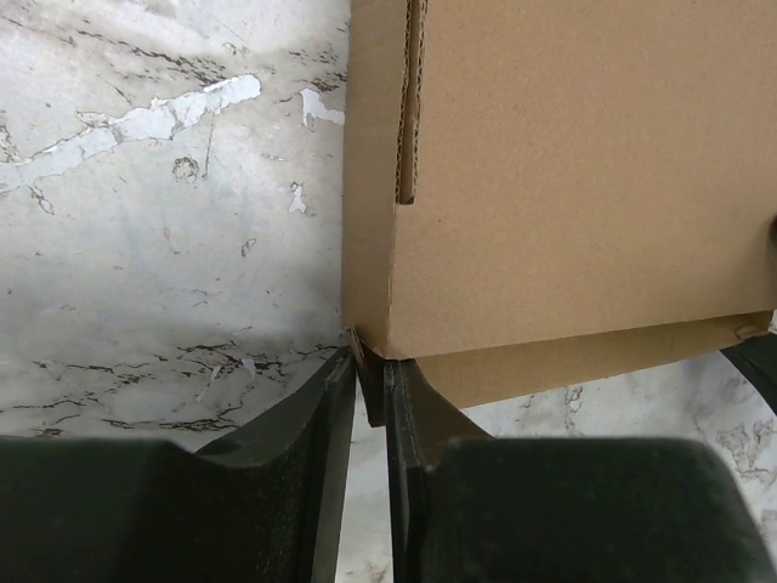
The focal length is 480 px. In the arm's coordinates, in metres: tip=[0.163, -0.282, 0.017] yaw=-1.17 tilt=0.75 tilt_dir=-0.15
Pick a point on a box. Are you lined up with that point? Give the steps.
Box: at (562, 169)
Spot straight below the gripper: (370, 357)
Gap right in the image ≈ 0.049 m
Gap up in the image ≈ 0.056 m
Image right, in the arm's axes = (cos(yaw), sin(yaw)) = (cos(-1.17), sin(-1.17)) = (0.390, -0.921)
Image up, in the arm's axes = (-sin(yaw), cos(yaw)) = (0.921, 0.390)
Move = gap right · image right + gap up · image up = 0.049 · (0.390, -0.921) + 0.056 · (0.921, 0.390) = (0.071, -0.023) m
Goal = tip + move = (0.163, -0.282) + (0.071, -0.023) = (0.234, -0.305) m
Length of the move = √(0.071² + (-0.023)²) = 0.075 m
Lined up (within 0.02 m)? 0.075 ≥ 0.02, so no
